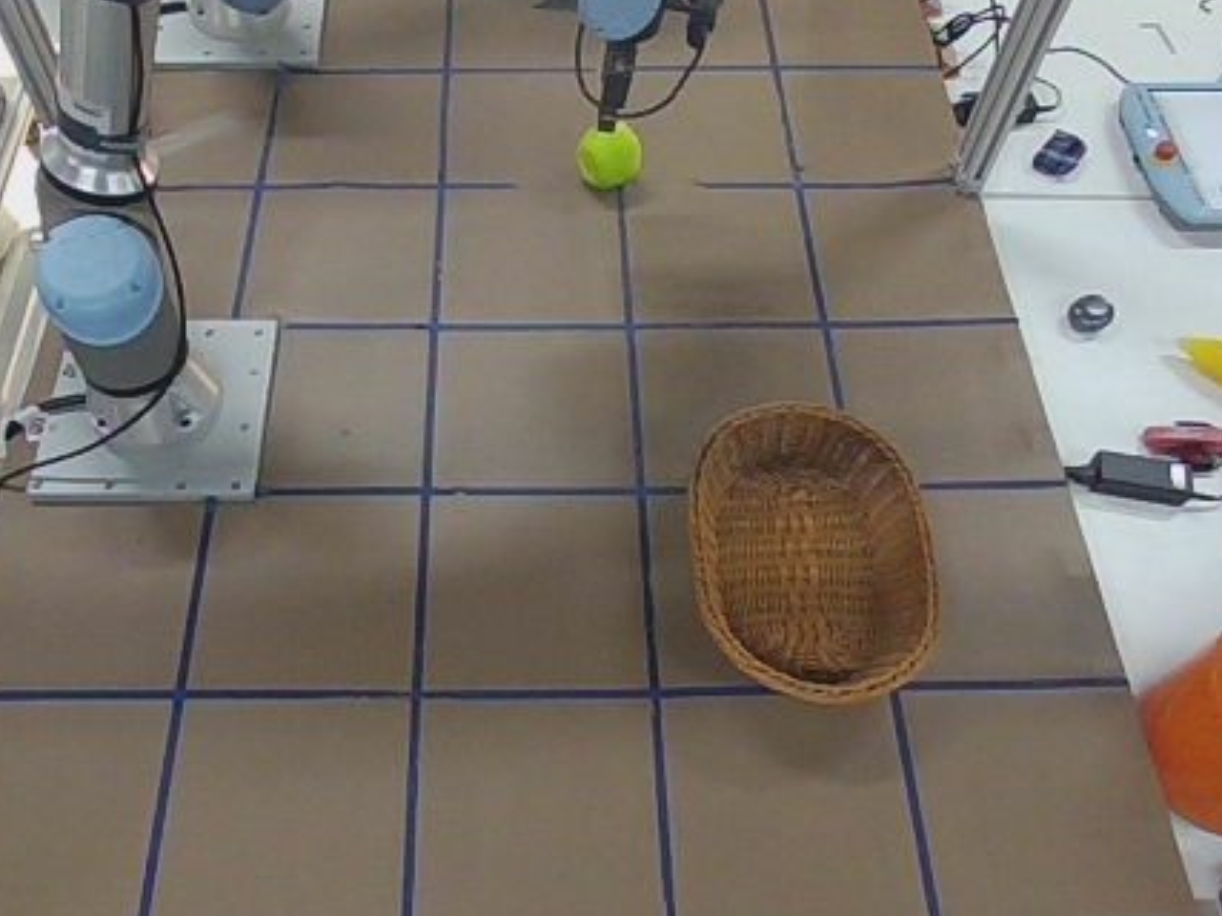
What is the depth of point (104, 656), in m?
1.086
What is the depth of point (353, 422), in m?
1.229
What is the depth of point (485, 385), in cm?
125.8
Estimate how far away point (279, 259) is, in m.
1.351
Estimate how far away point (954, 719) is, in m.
1.046
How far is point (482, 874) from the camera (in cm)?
97.7
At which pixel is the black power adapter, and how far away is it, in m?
(1154, 479), 1.254 m
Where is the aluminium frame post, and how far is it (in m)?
(971, 173), 1.375 m
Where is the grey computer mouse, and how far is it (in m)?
(1091, 310), 1.392 m
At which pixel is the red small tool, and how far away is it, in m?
(1180, 442), 1.279 m
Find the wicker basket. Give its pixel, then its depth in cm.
(831, 596), 109.6 cm
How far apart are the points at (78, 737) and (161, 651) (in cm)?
11.3
